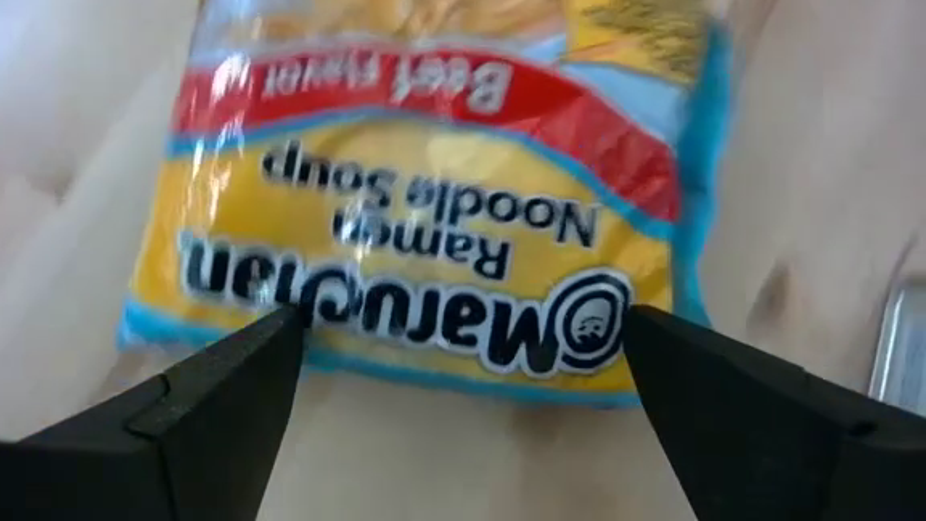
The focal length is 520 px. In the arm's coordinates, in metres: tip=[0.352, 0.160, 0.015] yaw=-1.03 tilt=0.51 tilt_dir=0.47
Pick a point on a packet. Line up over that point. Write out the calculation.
Packet: pixel (434, 182)
Going straight down, the gripper lands at: (464, 327)
Error right in the image ≈ -0.007 m
Error up in the image ≈ 0.029 m
Image right, in the arm's axes = (cos(yaw), sin(yaw)) = (cos(-1.03), sin(-1.03)) = (0.515, -0.857)
Image up, in the arm's axes = (-sin(yaw), cos(yaw)) = (0.857, 0.515)
Move = error right × image right + error up × image up = -0.007 × (0.515, -0.857) + 0.029 × (0.857, 0.515) = (0.021, 0.021) m
Target = tip + move = (0.352, 0.160) + (0.021, 0.021) = (0.373, 0.181) m
Length of the move = √(0.021² + 0.021²) = 0.030 m
Lined up to begin with (within 0.02 m)? 0.030 ≥ 0.02, so no
